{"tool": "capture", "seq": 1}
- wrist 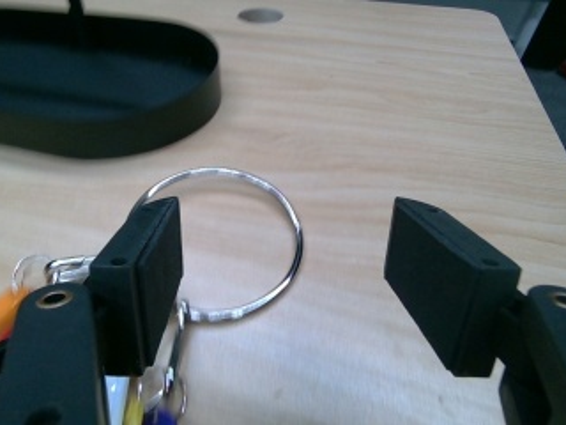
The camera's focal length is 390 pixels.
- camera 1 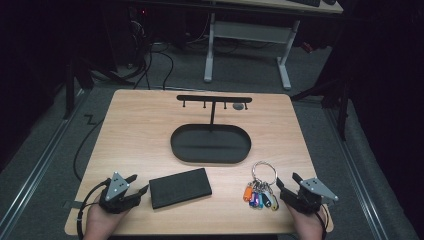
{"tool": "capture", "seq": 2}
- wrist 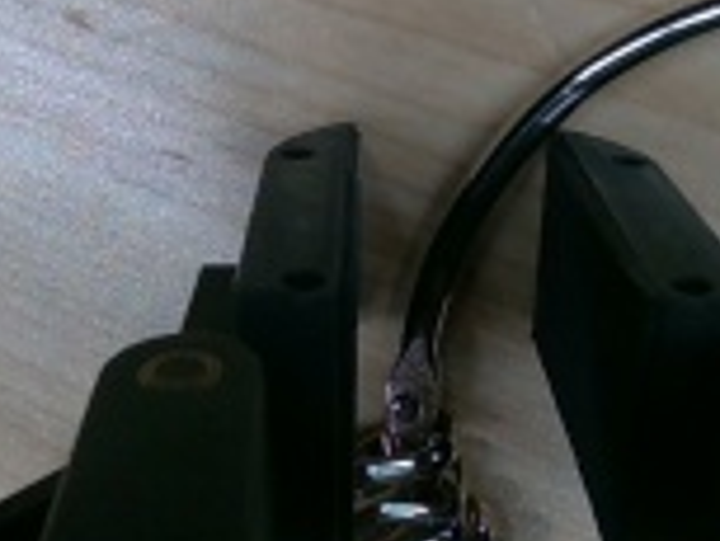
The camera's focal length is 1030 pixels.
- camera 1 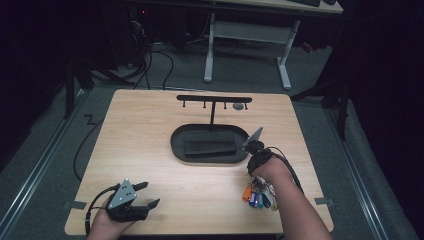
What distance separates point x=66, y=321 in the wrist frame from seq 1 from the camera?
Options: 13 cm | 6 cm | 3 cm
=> 6 cm
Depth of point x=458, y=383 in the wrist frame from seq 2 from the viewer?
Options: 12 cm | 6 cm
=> 12 cm
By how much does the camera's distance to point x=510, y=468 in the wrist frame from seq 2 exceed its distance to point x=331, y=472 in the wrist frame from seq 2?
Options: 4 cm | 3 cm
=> 4 cm
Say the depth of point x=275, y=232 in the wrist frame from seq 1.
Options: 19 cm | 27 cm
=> 19 cm
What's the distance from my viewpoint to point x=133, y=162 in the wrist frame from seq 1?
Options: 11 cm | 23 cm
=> 23 cm
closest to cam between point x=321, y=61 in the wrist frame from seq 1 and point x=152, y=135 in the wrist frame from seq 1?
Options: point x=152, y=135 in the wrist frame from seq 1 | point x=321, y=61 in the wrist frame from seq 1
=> point x=152, y=135 in the wrist frame from seq 1
